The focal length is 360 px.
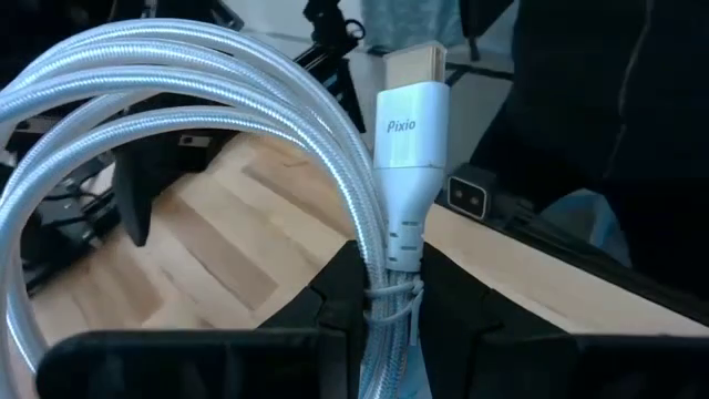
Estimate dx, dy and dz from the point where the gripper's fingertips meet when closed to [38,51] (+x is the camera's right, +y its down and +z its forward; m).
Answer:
(-0.174, -0.097, 0.073)

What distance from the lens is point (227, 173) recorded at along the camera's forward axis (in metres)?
0.56

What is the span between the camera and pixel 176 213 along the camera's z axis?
1.727ft

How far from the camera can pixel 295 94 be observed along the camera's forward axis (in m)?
0.10

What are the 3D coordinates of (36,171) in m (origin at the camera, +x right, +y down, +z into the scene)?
(-0.094, -0.009, 0.104)

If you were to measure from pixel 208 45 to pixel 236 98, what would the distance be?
0.02 meters

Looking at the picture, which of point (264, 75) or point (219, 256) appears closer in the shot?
point (264, 75)

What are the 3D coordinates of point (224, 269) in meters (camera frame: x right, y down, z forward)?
(-0.160, 0.081, 0.431)

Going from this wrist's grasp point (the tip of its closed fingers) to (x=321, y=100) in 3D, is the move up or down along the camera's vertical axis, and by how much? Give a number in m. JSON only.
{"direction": "up", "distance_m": 0.048}

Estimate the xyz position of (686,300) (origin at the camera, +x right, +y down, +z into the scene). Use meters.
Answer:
(0.267, 0.080, 0.288)

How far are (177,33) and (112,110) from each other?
3.0 centimetres

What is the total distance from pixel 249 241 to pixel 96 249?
25.0 cm

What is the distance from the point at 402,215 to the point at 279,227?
384 mm

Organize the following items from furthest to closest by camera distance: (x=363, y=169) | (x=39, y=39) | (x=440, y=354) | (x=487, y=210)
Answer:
(x=487, y=210) > (x=39, y=39) > (x=363, y=169) > (x=440, y=354)

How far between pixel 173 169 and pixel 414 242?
0.670ft

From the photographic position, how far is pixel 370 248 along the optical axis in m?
0.09

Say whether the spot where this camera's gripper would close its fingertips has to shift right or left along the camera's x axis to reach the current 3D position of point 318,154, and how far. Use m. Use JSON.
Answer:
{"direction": "left", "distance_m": 0.020}

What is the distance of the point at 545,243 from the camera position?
0.35 metres

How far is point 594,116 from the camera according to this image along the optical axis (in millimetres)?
529

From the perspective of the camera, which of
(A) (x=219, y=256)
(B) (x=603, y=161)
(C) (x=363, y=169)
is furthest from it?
(B) (x=603, y=161)

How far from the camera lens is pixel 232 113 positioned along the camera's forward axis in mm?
104

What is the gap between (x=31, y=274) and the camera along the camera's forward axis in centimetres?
47.5

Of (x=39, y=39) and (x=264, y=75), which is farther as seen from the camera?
(x=39, y=39)

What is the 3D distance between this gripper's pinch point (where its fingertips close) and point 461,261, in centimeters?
27.4

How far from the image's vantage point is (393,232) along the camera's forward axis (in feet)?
0.30

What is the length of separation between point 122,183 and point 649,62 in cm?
55.9
